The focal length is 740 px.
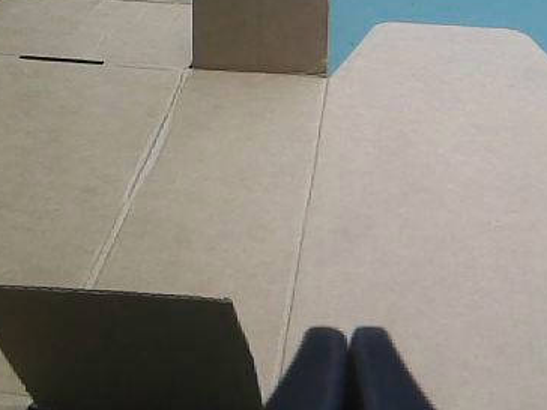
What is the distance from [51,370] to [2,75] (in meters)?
0.273

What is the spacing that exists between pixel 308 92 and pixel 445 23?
15.4cm

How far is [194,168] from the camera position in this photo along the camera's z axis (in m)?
0.432

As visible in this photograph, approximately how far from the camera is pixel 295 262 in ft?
1.231

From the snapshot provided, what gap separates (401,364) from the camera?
0.342 feet

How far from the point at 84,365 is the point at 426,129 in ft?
0.867

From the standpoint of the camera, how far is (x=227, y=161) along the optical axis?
0.436m

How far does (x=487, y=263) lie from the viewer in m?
0.375

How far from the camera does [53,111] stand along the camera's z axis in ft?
1.556

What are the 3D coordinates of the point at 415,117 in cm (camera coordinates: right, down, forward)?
(9.2, -5.7, 47.4)

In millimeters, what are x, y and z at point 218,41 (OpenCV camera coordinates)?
(-37, -112, 508)

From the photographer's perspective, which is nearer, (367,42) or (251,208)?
(251,208)

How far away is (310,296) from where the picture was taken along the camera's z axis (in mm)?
357

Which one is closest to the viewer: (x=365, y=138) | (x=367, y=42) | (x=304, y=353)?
(x=304, y=353)

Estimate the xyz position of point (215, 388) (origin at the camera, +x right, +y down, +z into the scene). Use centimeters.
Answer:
(-2.2, 7.1, 29.5)

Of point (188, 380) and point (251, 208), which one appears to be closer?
point (188, 380)

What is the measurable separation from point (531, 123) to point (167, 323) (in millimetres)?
304

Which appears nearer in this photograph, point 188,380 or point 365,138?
point 188,380

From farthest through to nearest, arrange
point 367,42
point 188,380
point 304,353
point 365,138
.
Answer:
1. point 367,42
2. point 365,138
3. point 188,380
4. point 304,353

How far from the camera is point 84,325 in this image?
270 millimetres

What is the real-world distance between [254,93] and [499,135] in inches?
6.35

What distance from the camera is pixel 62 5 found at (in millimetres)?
582

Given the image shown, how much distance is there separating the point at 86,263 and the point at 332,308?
0.405ft
